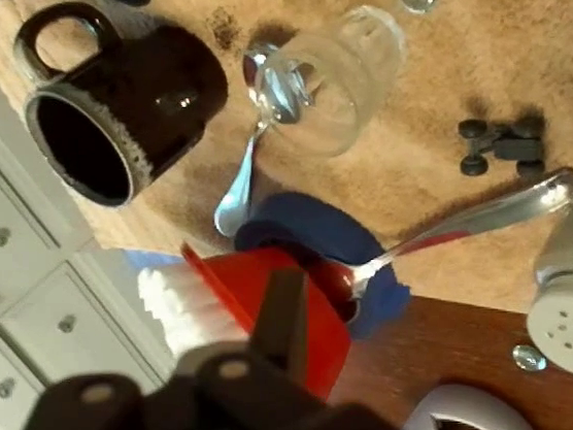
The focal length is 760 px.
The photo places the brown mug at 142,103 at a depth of 387 millimeters.
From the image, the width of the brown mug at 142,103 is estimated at 104 millimeters.
